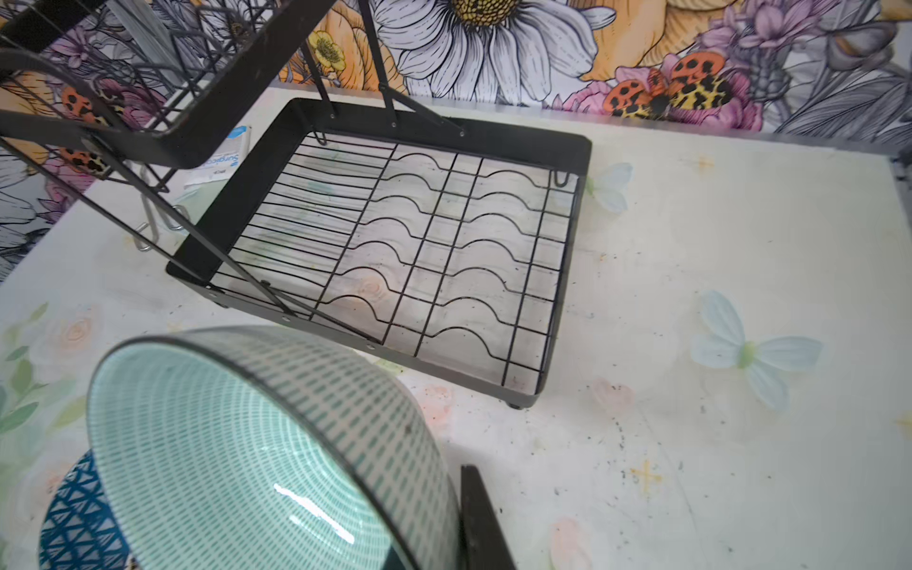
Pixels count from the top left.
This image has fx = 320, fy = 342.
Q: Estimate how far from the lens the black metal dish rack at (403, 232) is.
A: roughly 16.0 inches
